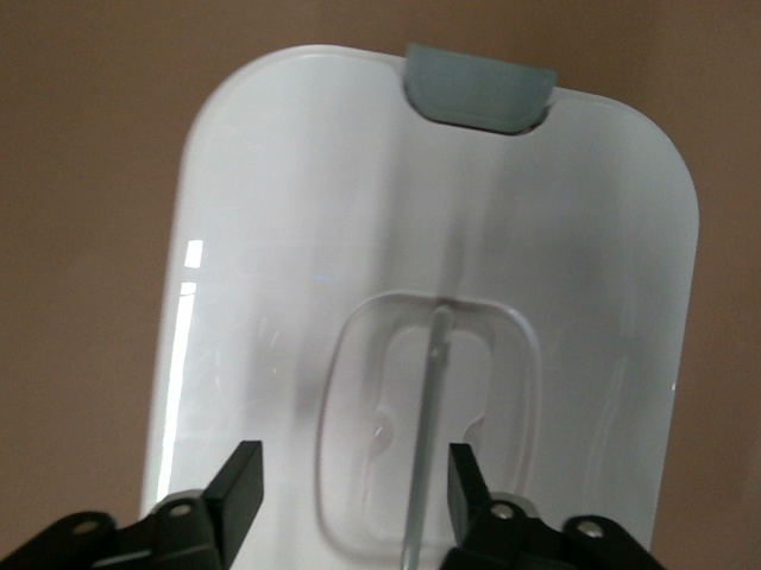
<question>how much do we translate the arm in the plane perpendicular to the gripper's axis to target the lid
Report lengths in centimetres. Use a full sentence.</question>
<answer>The in-plane displacement between the gripper axis and the lid amounts to 2.2 centimetres left and 9.8 centimetres up.</answer>
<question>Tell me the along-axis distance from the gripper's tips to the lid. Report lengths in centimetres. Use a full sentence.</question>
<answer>Counting only the direction the gripper points, the lid is ahead of the jaw tips by 8.1 centimetres.</answer>
